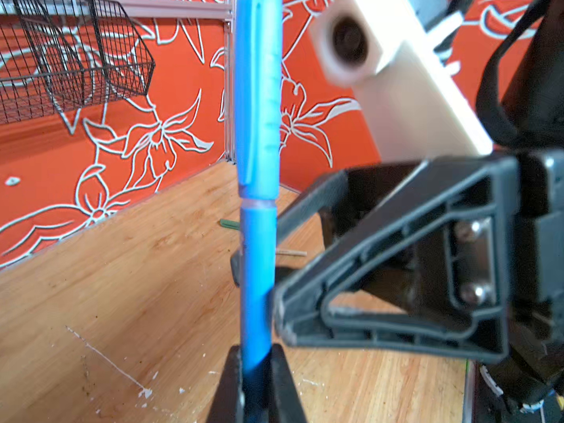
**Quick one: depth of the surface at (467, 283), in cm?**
The camera's distance to the surface at (467, 283) comes out to 10.1 cm.

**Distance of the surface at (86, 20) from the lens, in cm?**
The surface at (86, 20) appears at a camera distance of 43.5 cm.

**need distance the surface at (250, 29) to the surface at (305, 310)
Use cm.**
The direct distance between the surface at (250, 29) and the surface at (305, 310) works out to 7.7 cm.

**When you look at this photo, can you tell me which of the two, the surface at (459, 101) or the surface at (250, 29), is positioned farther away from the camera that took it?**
Depth comparison of the surface at (459, 101) and the surface at (250, 29): the farther is the surface at (459, 101).

